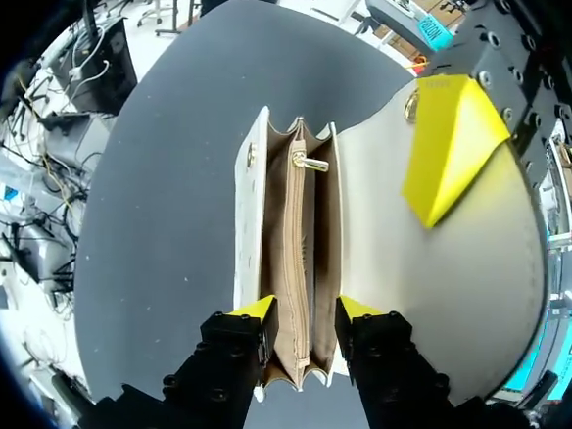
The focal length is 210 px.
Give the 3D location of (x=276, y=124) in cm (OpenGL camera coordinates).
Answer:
(-1.4, 12.1, -26.2)

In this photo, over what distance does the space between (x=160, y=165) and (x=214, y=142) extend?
2.87 inches

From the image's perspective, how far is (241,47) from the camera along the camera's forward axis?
26.7 centimetres

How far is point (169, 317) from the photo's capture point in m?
0.185

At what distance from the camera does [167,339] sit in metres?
0.178

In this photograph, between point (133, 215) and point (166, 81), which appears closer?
point (133, 215)

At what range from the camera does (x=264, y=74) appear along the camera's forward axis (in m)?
0.270

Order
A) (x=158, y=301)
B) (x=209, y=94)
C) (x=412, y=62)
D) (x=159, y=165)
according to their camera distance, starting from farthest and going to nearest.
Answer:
(x=412, y=62) > (x=209, y=94) > (x=159, y=165) > (x=158, y=301)

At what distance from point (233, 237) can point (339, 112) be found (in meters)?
0.251

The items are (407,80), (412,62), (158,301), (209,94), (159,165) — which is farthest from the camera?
(412,62)

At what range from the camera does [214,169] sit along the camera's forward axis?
0.750 ft

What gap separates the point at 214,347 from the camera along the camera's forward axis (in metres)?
0.069

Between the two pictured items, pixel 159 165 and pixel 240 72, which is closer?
pixel 159 165

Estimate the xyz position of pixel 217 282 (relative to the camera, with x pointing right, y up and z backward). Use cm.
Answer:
(-7.6, -7.3, -21.0)

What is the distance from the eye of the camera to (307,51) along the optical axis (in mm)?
308

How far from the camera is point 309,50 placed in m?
0.312

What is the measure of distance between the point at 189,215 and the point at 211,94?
16.9 cm

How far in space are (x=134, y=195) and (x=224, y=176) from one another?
114mm

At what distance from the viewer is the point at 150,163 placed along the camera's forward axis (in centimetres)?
20.5

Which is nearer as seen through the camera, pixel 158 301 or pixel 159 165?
pixel 158 301

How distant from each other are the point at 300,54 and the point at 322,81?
0.079m

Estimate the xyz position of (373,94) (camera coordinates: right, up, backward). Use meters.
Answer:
(0.171, 0.245, -0.341)

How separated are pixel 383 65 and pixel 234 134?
1.455 feet
